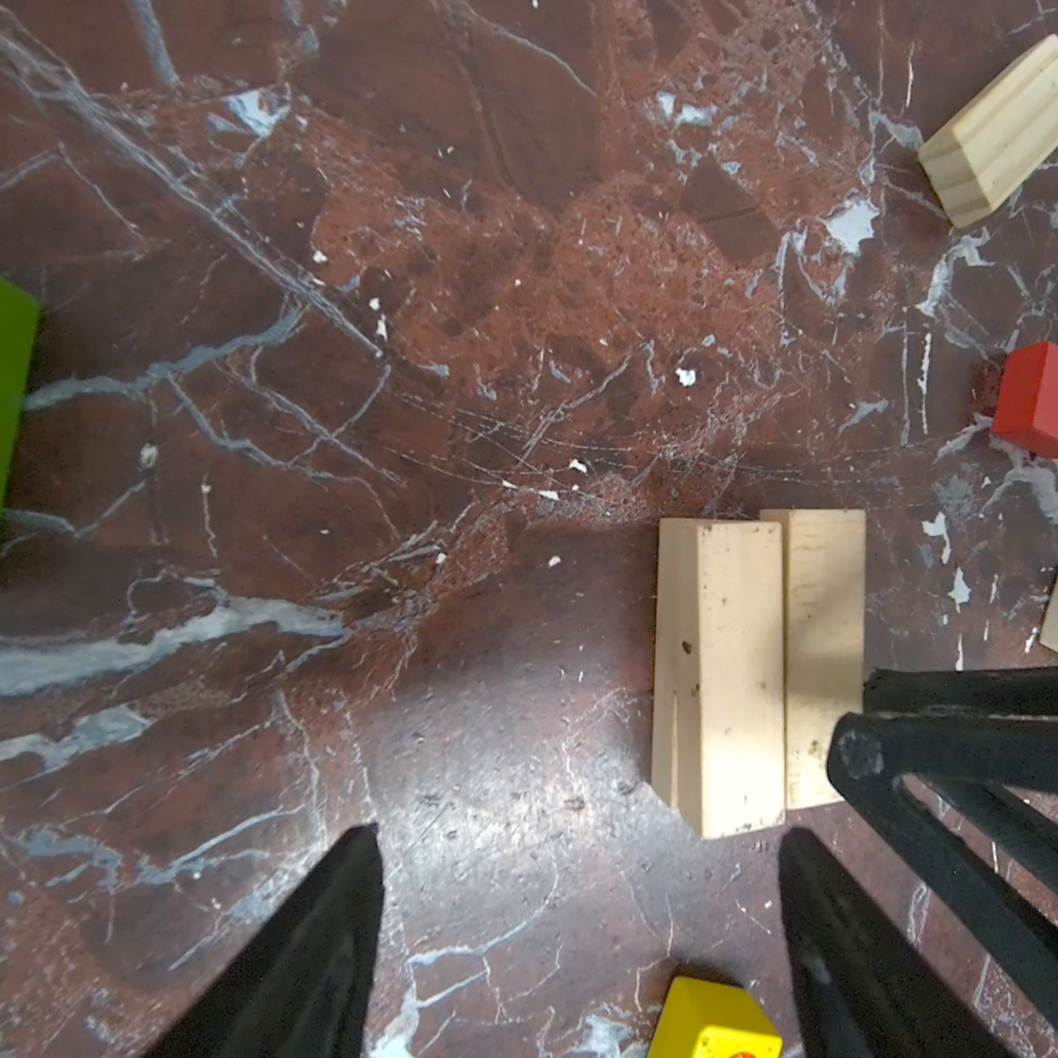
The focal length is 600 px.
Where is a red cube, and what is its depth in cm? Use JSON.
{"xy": [1052, 387], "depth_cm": 20.5}
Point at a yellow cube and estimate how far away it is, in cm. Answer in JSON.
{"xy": [717, 1023], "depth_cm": 16.7}
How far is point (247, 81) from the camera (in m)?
0.139
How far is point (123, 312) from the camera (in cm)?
13.3
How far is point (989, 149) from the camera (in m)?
0.194
